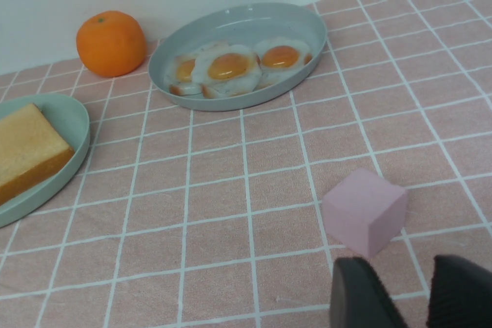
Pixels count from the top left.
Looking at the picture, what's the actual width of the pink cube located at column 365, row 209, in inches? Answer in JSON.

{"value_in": 2.0}

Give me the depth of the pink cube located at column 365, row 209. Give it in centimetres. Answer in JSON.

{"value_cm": 25.7}

